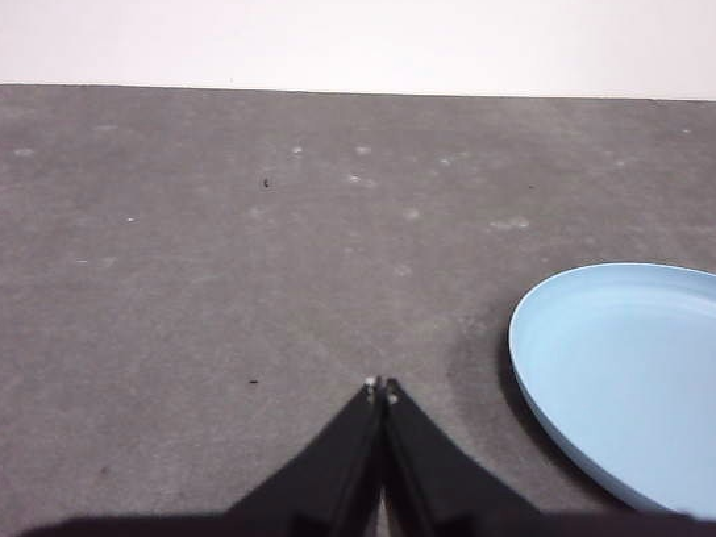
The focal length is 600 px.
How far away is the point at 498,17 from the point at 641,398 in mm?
574

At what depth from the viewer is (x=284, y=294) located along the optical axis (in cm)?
36.7

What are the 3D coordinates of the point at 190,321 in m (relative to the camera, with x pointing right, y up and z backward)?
(-0.094, -0.030, -0.338)

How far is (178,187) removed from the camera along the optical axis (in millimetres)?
492

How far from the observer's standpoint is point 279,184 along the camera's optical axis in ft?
1.67

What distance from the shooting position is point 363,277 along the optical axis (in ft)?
1.28

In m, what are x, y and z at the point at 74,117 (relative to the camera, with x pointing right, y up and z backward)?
(-0.287, 0.153, -0.623)

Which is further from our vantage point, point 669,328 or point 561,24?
point 561,24

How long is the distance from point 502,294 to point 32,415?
265 millimetres

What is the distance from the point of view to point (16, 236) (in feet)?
1.35

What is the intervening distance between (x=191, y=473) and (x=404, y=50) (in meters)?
0.62

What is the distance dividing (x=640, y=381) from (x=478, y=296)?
0.353 ft

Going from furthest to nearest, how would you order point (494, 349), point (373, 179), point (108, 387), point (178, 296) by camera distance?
point (373, 179)
point (178, 296)
point (494, 349)
point (108, 387)

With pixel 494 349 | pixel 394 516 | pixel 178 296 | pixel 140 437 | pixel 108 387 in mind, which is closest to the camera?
pixel 394 516

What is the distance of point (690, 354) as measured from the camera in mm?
326

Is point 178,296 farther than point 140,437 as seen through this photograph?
Yes

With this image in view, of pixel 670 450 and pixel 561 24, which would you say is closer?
pixel 670 450

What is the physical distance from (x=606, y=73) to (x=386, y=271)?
55.9 centimetres

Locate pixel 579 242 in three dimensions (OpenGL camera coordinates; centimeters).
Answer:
(16.7, 1.9, -44.6)

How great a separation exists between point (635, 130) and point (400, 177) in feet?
1.07

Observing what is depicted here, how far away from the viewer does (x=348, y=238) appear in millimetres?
433

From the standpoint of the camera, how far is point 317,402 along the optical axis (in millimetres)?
289

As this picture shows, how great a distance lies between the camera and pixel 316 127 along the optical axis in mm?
642
